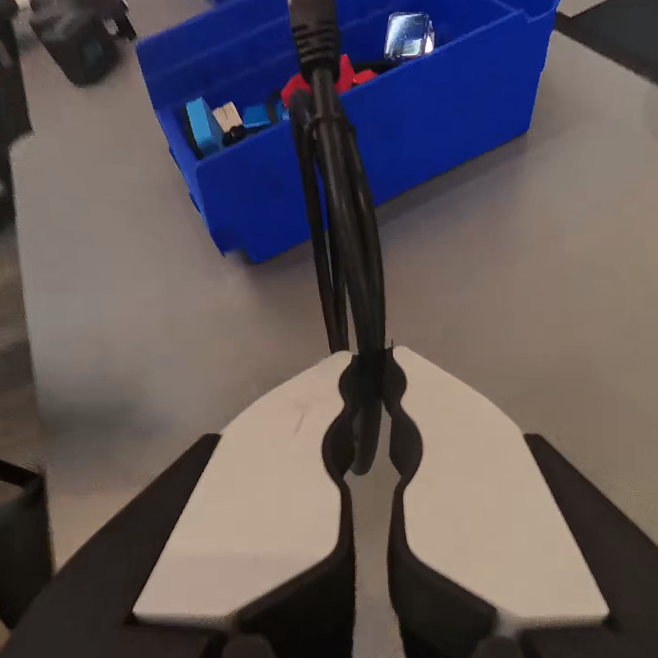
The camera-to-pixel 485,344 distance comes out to 31 cm.
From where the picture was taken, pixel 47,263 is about 50 cm away.
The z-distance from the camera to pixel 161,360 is 38 cm.
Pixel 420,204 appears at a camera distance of 41 cm.
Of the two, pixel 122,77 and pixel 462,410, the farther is pixel 122,77.
